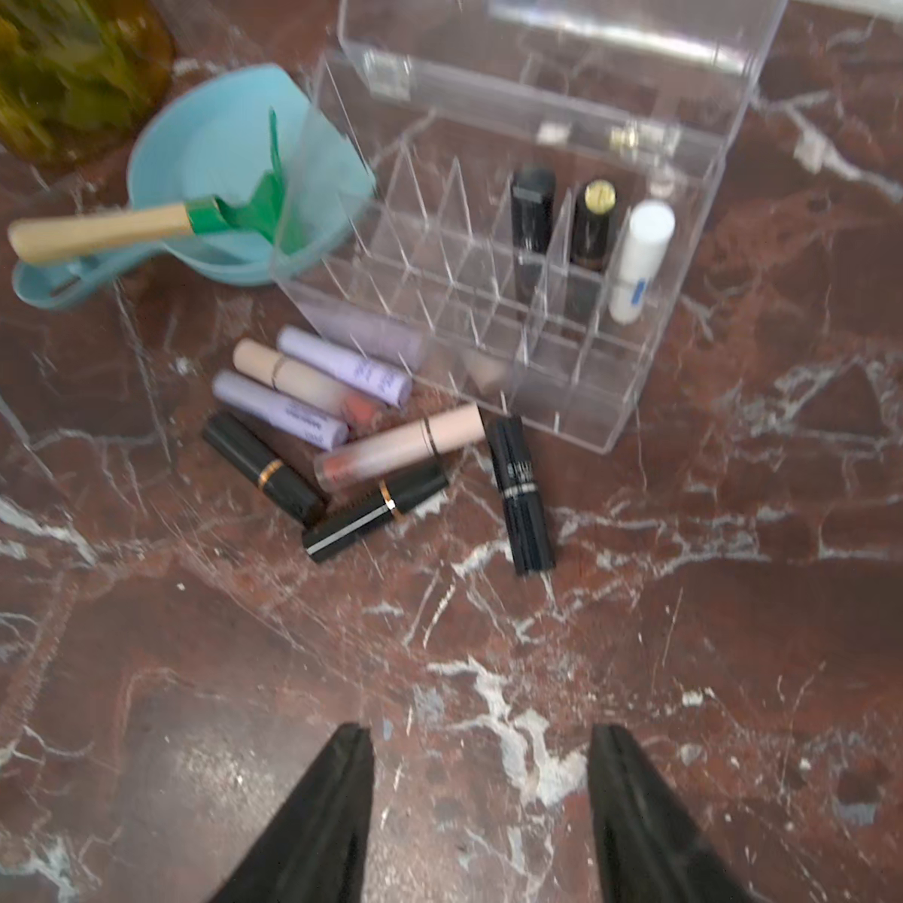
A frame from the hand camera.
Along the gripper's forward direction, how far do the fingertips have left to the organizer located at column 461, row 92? 0.200 meters
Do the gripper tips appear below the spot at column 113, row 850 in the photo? no
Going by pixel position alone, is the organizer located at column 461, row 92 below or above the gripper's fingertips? above
